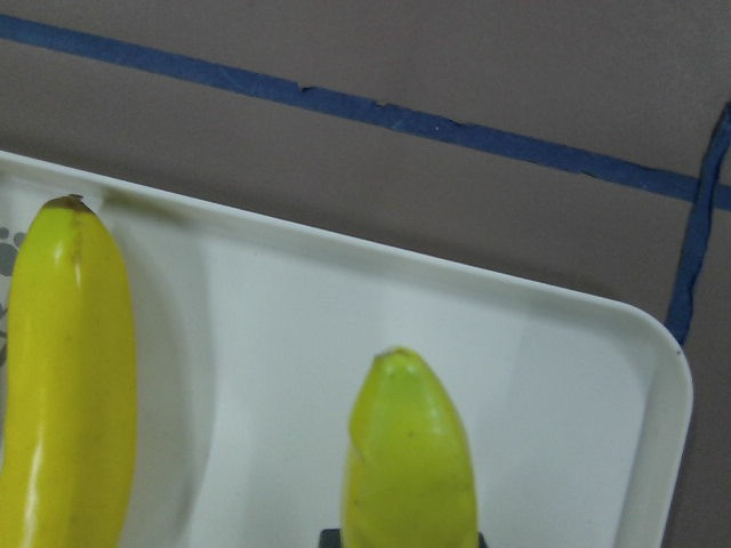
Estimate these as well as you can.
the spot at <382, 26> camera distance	21.4 centimetres
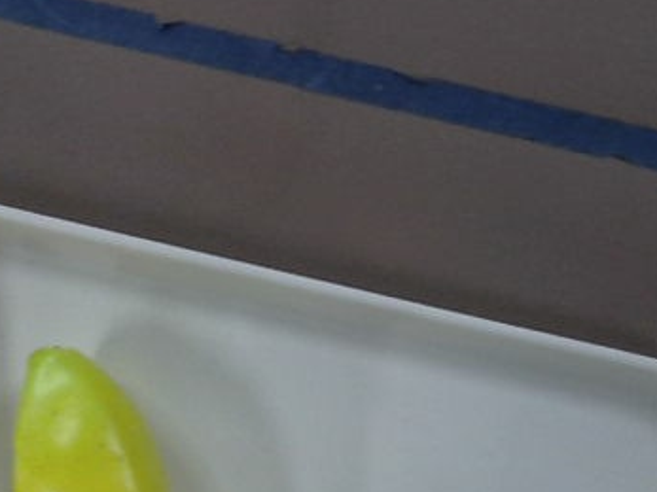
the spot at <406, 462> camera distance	21.1 centimetres
